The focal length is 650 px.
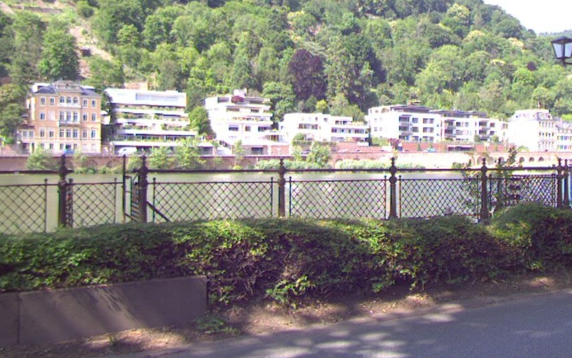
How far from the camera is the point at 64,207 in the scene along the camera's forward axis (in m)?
9.71

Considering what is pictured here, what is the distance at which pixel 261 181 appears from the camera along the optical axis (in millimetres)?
10653

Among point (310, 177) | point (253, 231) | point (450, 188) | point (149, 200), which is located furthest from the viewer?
point (450, 188)

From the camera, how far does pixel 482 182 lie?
1495 centimetres

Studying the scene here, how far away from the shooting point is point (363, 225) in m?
6.61

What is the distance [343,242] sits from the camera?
6.48 m

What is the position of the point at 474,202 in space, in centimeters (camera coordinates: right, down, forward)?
(449, 55, 1515)

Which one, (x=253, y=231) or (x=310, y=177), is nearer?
(x=253, y=231)

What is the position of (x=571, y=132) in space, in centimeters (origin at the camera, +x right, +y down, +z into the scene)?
(616, -94, 1346)

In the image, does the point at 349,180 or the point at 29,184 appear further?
the point at 349,180

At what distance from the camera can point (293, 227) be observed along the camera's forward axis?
629cm

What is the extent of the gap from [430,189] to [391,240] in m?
5.92

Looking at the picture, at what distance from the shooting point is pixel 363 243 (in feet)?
21.4

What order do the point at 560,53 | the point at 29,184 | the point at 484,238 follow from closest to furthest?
the point at 484,238, the point at 29,184, the point at 560,53

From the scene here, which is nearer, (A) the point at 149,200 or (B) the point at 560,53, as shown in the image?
(A) the point at 149,200

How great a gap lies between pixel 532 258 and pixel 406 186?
436 centimetres

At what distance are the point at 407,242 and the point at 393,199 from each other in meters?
5.09

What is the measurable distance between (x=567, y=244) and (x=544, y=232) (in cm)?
30

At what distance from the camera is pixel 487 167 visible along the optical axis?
49.5 ft

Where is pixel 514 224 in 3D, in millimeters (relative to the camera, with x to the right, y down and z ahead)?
(2704, 513, 7487)

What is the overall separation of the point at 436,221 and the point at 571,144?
794 centimetres

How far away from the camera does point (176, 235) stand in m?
5.76

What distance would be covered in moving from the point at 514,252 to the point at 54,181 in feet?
20.1
